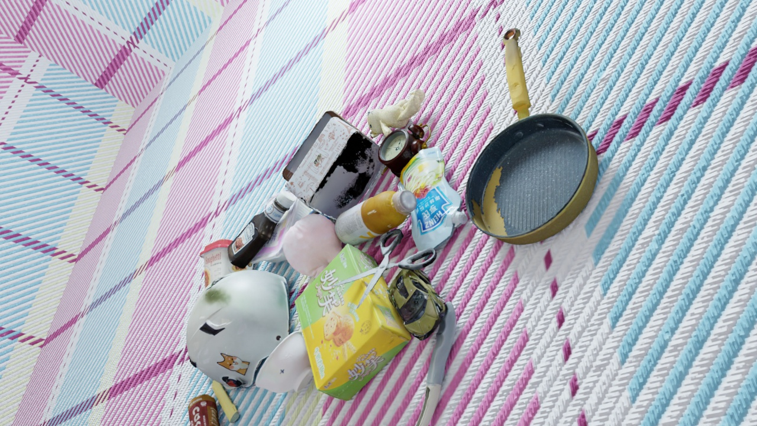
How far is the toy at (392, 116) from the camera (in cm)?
108.4
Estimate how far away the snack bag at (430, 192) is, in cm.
91.5
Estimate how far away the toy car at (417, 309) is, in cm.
81.8
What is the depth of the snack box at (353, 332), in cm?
90.7
